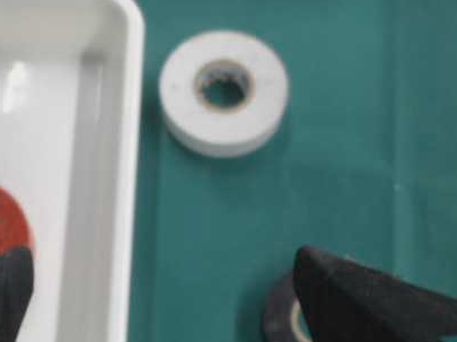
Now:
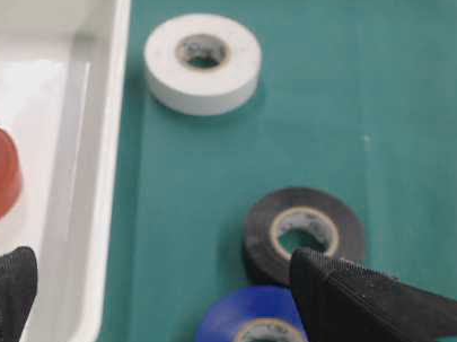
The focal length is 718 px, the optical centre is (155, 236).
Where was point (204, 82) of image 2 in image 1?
[225, 127]
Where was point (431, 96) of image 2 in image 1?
out of view
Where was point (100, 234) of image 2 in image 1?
[117, 337]
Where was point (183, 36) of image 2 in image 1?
[202, 64]
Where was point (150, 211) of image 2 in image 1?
[167, 278]
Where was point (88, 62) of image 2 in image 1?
[99, 91]
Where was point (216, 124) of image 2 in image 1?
[237, 170]
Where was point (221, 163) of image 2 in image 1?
[242, 218]
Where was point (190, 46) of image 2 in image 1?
[210, 74]
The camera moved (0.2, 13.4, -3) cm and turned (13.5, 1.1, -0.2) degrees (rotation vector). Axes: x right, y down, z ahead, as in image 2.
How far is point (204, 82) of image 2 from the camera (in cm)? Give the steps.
In image 1: (225, 127)
Lens distortion: small
With the camera's turn undone = (225, 127) rotated by (-13.5, -1.1, 0.2) degrees = (211, 297)
Parallax in y = 297 − 82 = 215 px
Pixels from centre = 297 − 236 = 61 px
Depth = (focal length × move down − pixels from centre × move ahead) ÷ parallax = (718 × 13.4 − 61 × (-3)) ÷ 215 = (9621.2 − (-183)) ÷ 215 = 9804.2 ÷ 215 = 45.6 cm
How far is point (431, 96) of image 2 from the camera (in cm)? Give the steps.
In image 1: out of view, so can't triangulate
Estimated depth ≈ 47.9 cm
